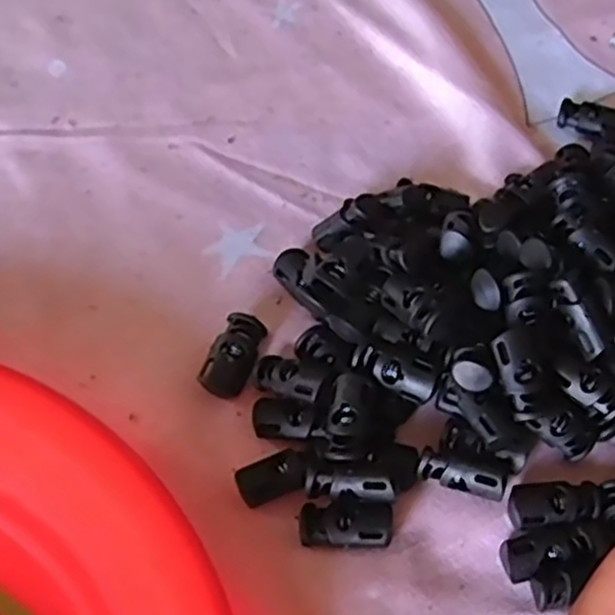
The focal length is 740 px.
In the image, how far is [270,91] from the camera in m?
0.321

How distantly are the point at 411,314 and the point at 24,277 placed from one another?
14.2 centimetres

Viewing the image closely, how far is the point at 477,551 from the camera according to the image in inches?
8.41

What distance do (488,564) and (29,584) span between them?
5.26 inches

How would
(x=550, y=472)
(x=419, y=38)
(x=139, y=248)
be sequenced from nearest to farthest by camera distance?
(x=550, y=472) → (x=139, y=248) → (x=419, y=38)

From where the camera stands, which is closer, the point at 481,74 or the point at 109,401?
the point at 109,401

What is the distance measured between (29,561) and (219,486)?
57mm

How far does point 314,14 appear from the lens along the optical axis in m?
0.341

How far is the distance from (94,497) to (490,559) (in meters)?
0.116

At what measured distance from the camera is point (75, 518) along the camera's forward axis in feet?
0.725

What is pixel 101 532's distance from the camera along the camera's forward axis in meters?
0.215

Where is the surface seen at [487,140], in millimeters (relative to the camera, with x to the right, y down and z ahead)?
(71, -64, 288)

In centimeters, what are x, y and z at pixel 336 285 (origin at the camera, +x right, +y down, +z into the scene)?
(1.0, -0.6, 23.9)

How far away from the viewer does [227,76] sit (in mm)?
327

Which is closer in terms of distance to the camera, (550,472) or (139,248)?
(550,472)

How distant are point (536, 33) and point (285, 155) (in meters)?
0.123

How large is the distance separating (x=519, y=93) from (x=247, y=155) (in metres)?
0.114

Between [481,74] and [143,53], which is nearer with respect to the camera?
[481,74]

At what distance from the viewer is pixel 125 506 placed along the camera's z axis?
0.687 ft

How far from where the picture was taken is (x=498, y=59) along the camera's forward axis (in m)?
0.317

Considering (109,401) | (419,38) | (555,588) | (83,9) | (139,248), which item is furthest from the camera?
(83,9)

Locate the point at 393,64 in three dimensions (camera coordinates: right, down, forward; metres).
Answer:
(0.038, -0.100, 0.320)

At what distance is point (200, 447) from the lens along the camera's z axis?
243 mm
